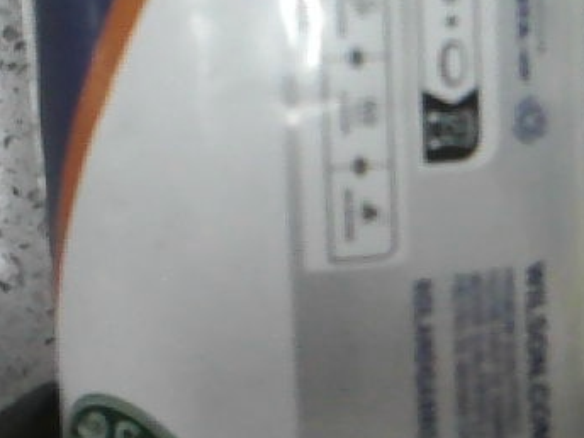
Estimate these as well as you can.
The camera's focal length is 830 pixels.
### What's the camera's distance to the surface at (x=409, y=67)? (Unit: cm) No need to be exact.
8 centimetres

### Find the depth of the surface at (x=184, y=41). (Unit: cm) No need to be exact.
8 centimetres

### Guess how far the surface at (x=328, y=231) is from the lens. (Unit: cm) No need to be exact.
8 centimetres

